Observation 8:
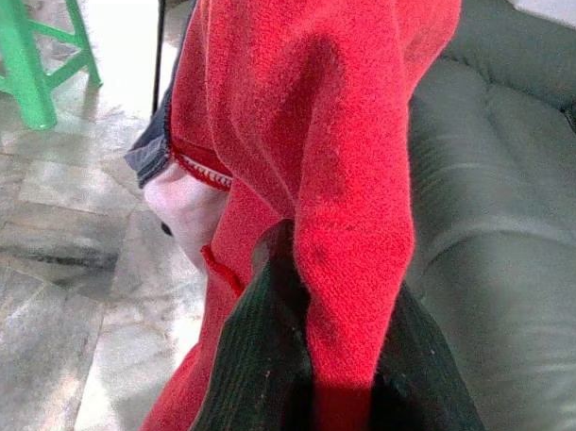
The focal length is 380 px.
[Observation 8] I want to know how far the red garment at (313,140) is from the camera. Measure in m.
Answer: It's 0.061 metres away.
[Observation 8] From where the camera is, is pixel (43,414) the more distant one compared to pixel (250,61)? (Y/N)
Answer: Y
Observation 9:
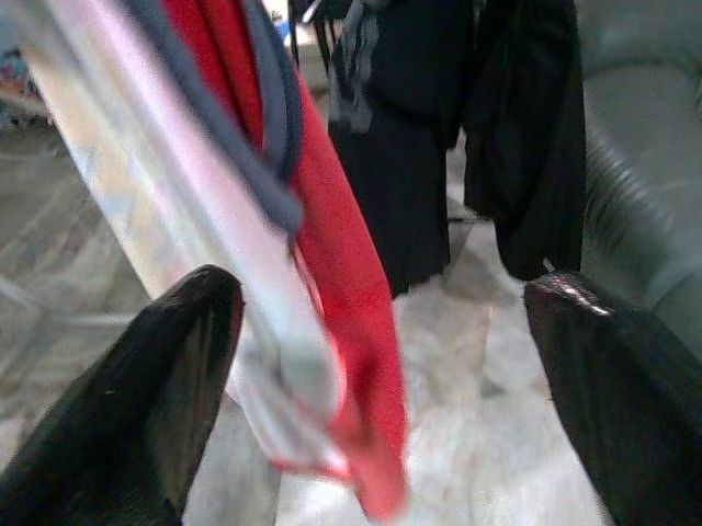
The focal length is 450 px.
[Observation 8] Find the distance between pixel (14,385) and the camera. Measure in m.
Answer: Its depth is about 0.662 metres.
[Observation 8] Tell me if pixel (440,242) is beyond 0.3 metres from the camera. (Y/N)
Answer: Y
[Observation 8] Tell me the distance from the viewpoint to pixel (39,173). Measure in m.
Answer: Its depth is about 0.951 metres.
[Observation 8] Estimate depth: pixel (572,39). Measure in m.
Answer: Estimated at 0.882 metres.
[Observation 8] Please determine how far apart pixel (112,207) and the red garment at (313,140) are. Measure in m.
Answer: It's about 0.971 metres.
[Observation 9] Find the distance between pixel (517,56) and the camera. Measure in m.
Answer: Maybe 0.545 metres.
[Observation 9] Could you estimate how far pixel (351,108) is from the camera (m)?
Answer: Estimated at 0.573 metres.
